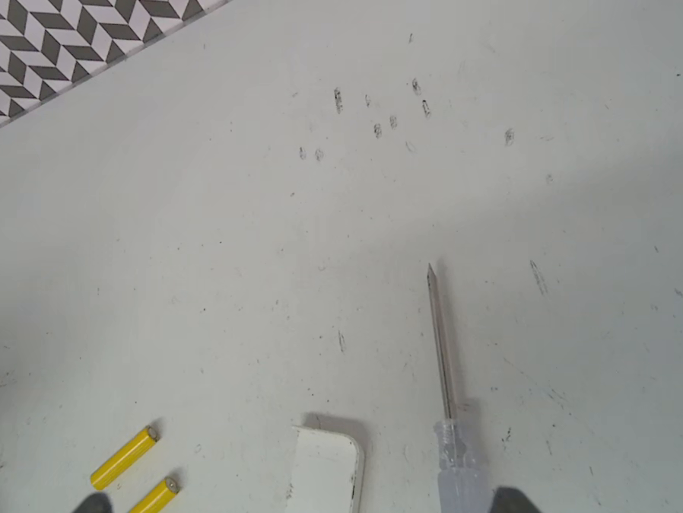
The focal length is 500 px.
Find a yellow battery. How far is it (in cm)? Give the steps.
Location: (137, 447)
Endpoints: (93, 485), (155, 430)
Apparent size = √((155 − 93)² + (485 − 430)²) = 83 px
Physical size ≈ 4.8 cm
Distance from the camera = focal length × physical size ÷ apparent size = 500 × 4.8 ÷ 83 = 28.9 cm
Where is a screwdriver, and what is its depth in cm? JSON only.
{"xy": [461, 479], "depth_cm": 20.6}
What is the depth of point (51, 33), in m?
0.497
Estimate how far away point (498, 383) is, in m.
0.217
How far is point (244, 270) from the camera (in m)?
0.313
